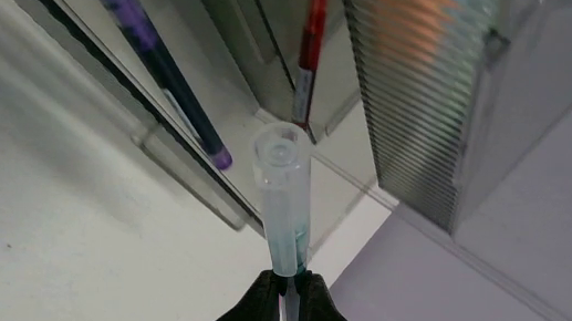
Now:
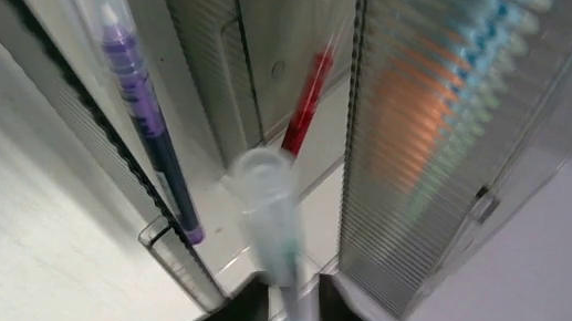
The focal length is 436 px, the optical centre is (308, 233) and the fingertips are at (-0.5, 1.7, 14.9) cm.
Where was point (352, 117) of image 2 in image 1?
[349, 1]
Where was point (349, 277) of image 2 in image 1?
[390, 192]
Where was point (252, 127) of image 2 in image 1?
[265, 42]
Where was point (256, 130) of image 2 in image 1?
[269, 43]
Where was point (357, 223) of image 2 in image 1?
[383, 119]
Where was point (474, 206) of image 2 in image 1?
[485, 53]
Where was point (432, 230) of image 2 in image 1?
[452, 104]
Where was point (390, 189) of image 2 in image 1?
[403, 69]
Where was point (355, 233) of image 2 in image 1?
[385, 133]
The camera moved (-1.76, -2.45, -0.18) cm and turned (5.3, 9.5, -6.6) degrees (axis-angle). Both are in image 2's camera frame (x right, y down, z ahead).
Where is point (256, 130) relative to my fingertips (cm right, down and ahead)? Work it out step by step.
In image 1: (269, 43)
Lens distortion: small
Without the rotation = (269, 43) rotated by (-5.3, -9.5, 6.6) degrees = (217, 78)
Shift in y = 78 - 130 = -52 px
Pixels from centre = 78 - 233 = -155 px
Depth = (focal length * move down - pixels from centre * move ahead) / shift = (436 * (-2.45) - (-155) * (-0.18)) / (-52) = (-1068.2 - 27.9) / (-52) = -1096.1 / (-52) = 21.1 cm
Right of the camera = (x - centre x) * depth / focal length = (256 - 308) * 21.1 / 436 = -2.5 cm
Down from the camera = (y - centre y) * depth / focal length = (130 - 233) * 21.1 / 436 = -5.0 cm
Offset = (right, down, depth) - fingertips = (-2.5, -5.0, 21.1) - (-0.5, 1.7, 14.9) = (-2.0, -6.7, 6.2) cm
Is that point where the fingertips would close? no
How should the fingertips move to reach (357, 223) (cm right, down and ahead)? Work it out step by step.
In image 1: (383, 119)
Lens distortion: small
Without the rotation = (383, 119) rotated by (-5.3, -9.5, 6.6) degrees = (319, 168)
Shift in y = 168 - 223 = -55 px
Pixels from centre = 168 - 233 = -65 px
Depth = (focal length * move down - pixels from centre * move ahead) / shift = (436 * (-2.45) - (-65) * (-0.18)) / (-55) = (-1068.2 - 11.7) / (-55) = -1079.9 / (-55) = 19.6 cm
Right of the camera = (x - centre x) * depth / focal length = (357 - 308) * 19.6 / 436 = 2.2 cm
Down from the camera = (y - centre y) * depth / focal length = (223 - 233) * 19.6 / 436 = -0.4 cm
Offset = (right, down, depth) - fingertips = (2.2, -0.4, 19.6) - (-0.5, 1.7, 14.9) = (2.7, -2.1, 4.7) cm
Is that point where the fingertips would close? no
